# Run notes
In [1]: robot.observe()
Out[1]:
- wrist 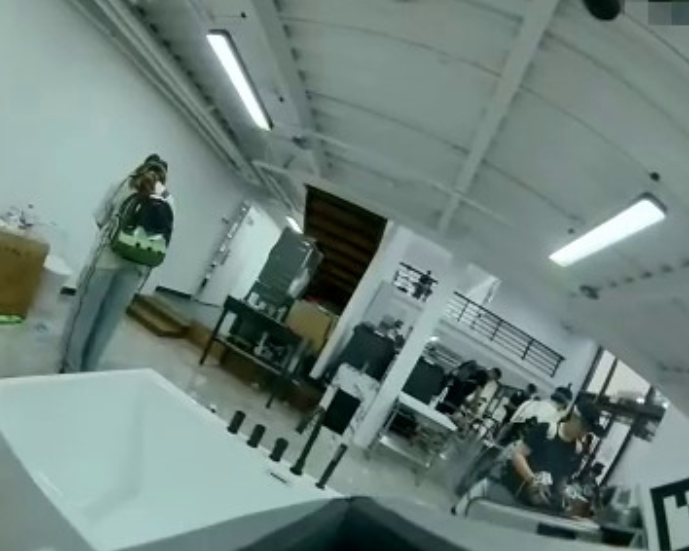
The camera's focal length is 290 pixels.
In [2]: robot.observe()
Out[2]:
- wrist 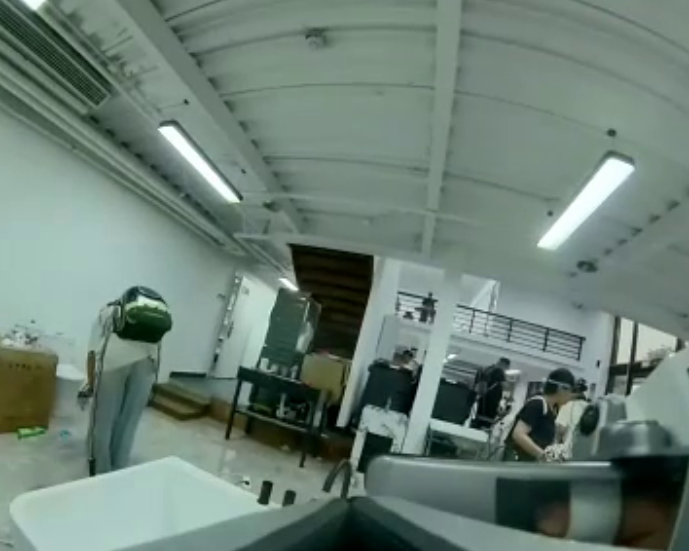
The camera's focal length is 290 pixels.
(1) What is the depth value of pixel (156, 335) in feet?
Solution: 5.4 feet
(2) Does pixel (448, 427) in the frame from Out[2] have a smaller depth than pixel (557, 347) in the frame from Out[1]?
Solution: Yes
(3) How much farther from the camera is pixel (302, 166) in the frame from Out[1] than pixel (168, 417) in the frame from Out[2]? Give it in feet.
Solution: 3.7 feet
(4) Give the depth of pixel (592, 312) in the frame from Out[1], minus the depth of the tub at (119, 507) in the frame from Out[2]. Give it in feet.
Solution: 8.3 feet
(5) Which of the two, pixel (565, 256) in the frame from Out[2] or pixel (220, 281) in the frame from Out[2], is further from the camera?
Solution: Pixel (220, 281) in the frame from Out[2]
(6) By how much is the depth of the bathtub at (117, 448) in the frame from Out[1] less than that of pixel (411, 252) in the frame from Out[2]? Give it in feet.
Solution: 9.4 feet
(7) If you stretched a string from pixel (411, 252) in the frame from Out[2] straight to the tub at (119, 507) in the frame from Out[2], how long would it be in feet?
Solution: 11.9 feet
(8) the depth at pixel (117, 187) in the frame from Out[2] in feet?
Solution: 9.7 feet
